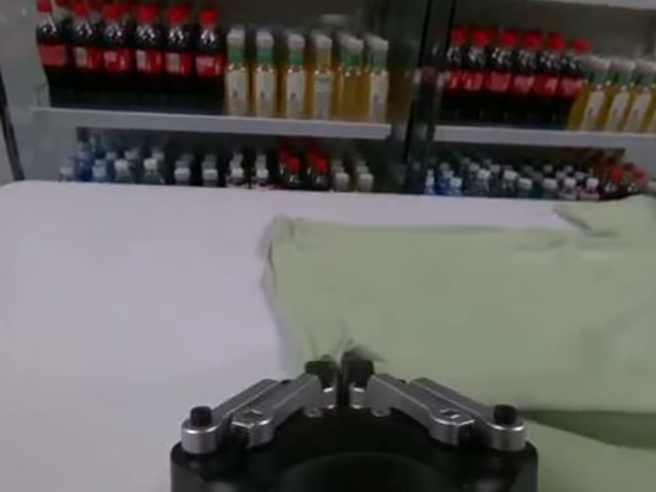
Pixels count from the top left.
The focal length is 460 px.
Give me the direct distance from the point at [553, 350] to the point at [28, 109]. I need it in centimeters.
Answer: 120.0 cm.
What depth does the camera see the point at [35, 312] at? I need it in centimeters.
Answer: 30.1 cm.
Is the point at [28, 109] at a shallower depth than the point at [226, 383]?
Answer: No.
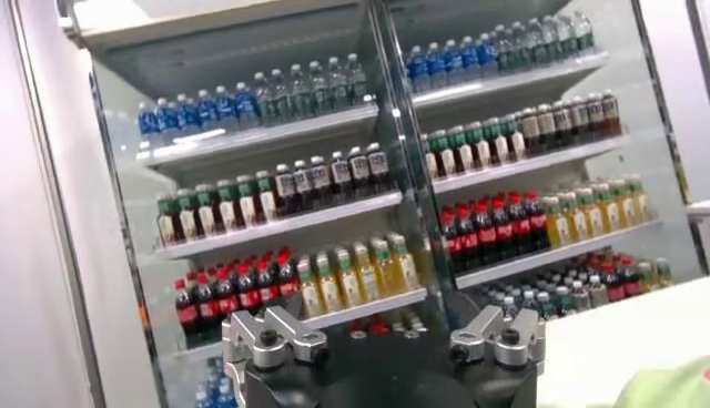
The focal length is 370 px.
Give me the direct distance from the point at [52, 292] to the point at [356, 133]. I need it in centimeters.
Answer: 167.6 cm.
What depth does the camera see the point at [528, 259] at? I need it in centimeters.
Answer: 132.5 cm.
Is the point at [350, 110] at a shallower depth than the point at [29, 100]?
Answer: Yes.
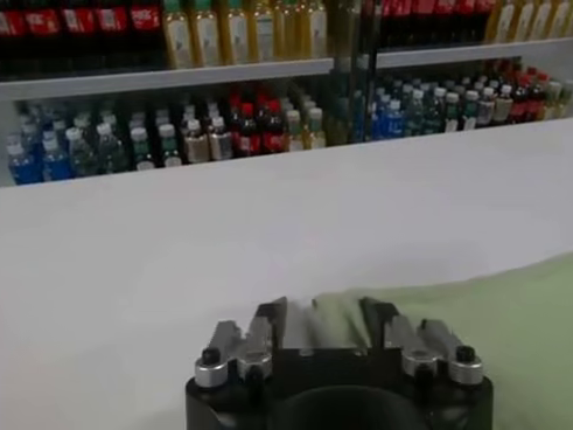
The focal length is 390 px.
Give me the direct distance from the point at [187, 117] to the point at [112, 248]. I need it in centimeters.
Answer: 87.6 cm.
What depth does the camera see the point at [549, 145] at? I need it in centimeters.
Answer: 42.5 cm.
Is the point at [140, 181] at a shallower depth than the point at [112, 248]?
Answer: No.
